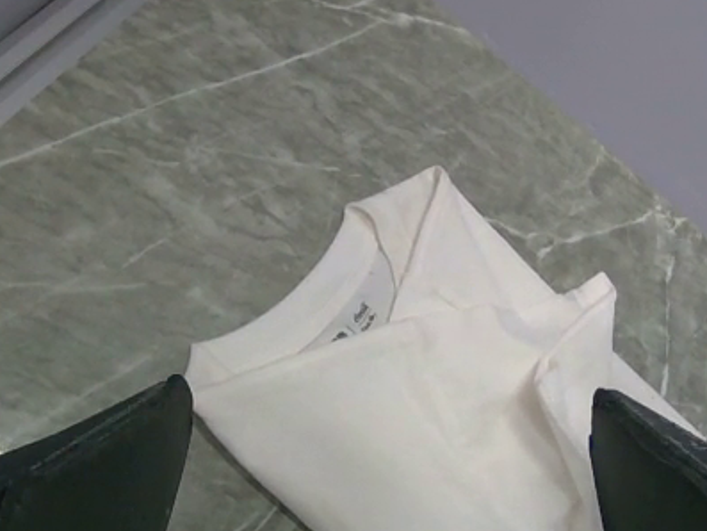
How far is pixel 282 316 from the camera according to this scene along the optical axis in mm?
411

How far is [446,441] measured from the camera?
0.422m

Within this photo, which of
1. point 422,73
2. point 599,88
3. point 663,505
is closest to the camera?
point 663,505

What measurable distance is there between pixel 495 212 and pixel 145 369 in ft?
0.927

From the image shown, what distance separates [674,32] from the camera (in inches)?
20.93

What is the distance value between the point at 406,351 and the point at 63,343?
19.5 cm

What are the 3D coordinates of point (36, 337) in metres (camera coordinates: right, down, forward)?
(-0.153, 0.036, 0.350)

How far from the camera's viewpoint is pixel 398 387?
0.424 metres

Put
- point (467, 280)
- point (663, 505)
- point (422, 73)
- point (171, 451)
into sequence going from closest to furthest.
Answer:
point (663, 505) → point (171, 451) → point (467, 280) → point (422, 73)

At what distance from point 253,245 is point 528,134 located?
27.4 cm

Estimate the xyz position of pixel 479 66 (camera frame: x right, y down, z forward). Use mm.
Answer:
(106, -165, 586)

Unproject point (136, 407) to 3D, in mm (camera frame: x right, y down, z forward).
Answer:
(-39, 26, 129)

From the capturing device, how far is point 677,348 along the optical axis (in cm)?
55.2

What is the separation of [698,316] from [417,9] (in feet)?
1.159

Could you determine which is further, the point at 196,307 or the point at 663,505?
the point at 196,307

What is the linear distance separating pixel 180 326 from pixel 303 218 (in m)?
0.109

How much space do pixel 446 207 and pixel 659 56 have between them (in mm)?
223

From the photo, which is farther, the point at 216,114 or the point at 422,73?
the point at 422,73

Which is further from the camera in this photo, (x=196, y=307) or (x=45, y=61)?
(x=45, y=61)

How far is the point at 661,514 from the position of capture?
0.100 metres

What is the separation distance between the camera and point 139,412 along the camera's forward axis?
12.7 cm

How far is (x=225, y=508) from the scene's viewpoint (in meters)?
0.351

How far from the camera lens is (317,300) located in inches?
16.75
